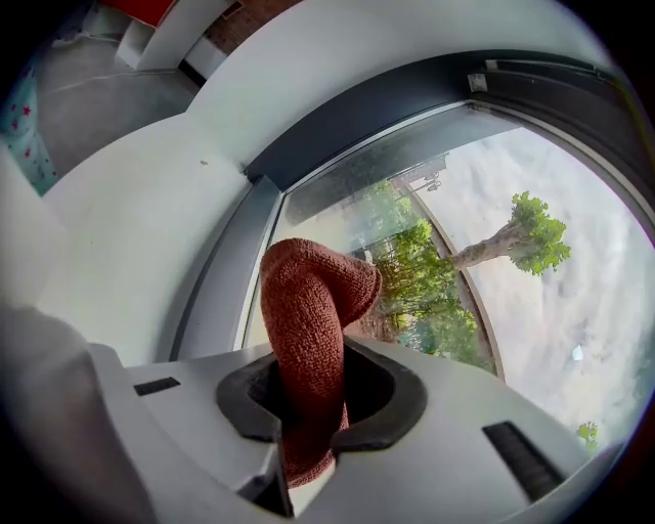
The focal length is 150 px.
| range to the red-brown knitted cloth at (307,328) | 6.9 cm |
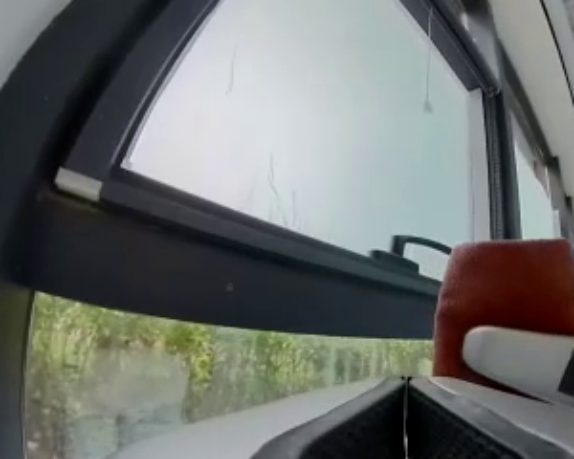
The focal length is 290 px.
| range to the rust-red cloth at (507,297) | 10.7 cm |
